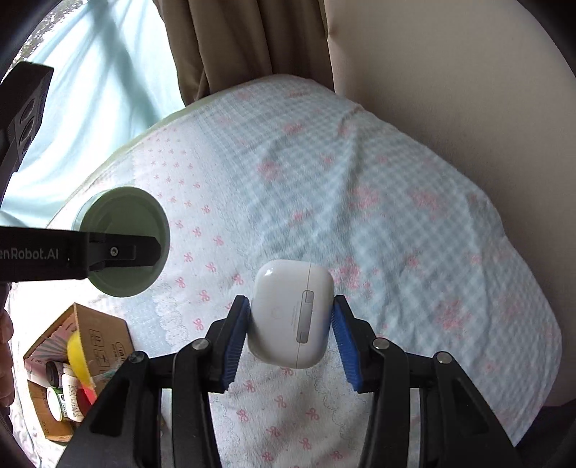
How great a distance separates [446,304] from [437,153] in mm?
425

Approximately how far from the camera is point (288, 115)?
0.39 meters

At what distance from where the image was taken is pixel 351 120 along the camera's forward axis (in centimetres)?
36.6

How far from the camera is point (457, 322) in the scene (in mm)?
192

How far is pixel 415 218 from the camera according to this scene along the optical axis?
0.26 metres

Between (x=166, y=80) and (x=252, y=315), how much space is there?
34.90 inches

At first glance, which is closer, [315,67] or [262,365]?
[262,365]

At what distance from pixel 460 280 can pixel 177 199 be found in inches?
17.10

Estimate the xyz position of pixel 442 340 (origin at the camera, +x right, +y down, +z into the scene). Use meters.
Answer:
(0.172, 0.105, 0.187)

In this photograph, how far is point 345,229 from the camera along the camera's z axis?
0.869 feet

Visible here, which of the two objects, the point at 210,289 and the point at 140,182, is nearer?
the point at 210,289

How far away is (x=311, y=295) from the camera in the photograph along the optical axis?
106 millimetres

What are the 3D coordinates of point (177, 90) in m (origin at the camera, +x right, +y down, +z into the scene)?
(-0.422, -0.591, 0.600)

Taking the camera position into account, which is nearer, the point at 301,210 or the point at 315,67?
the point at 301,210

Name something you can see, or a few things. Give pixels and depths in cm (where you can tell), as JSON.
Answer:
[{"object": "white earbud case", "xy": [292, 311], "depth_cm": 10.4}, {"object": "bedspread", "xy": [378, 202], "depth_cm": 27.4}, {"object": "cardboard box", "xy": [72, 364]}]

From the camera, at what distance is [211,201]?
31.6 cm

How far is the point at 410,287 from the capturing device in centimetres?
22.4

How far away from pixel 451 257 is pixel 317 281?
22.8 centimetres
